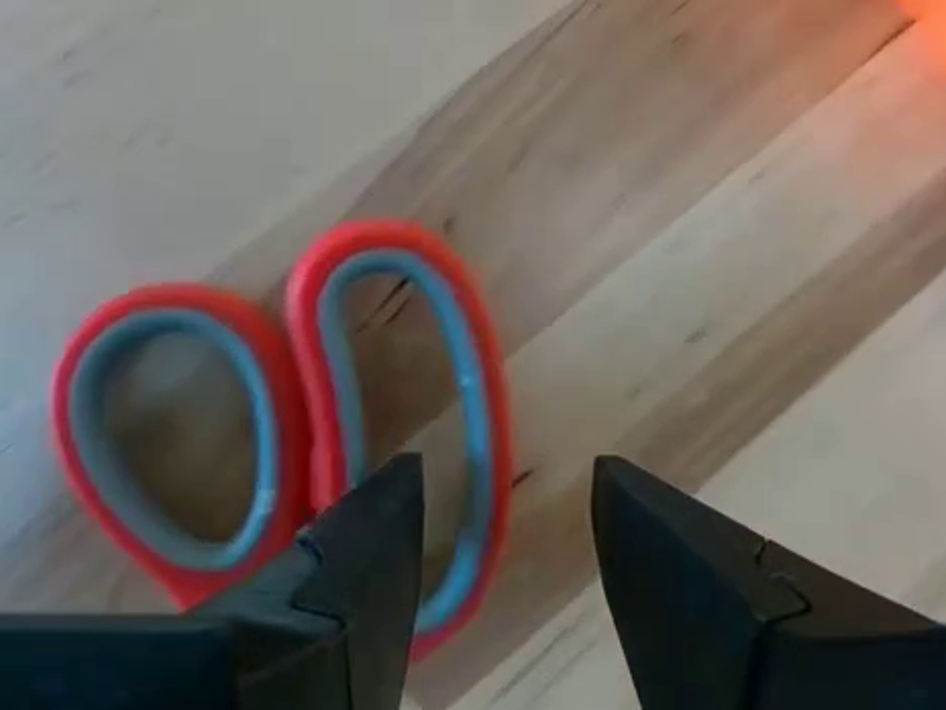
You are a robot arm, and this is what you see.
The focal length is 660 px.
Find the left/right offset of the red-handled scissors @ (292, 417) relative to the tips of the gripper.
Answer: left 39 mm
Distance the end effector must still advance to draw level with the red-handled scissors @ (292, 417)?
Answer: 8 mm
